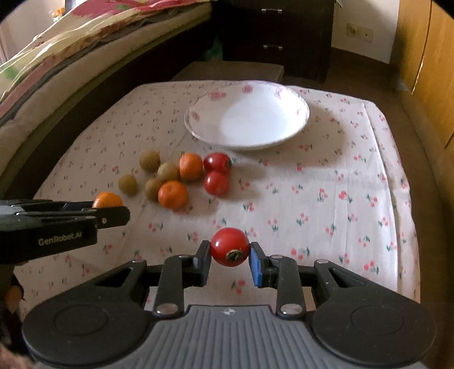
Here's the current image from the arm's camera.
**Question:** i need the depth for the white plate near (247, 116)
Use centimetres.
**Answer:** Its depth is about 32.5 cm.

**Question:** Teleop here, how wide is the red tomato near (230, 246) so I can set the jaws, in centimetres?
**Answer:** Something like 2.6 cm.

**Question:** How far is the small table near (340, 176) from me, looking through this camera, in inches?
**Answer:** 9.5 in, roughly.

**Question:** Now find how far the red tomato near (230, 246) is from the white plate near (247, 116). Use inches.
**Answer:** Looks like 10.0 in.

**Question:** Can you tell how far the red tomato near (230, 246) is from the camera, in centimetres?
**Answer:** The depth is 13.3 cm.

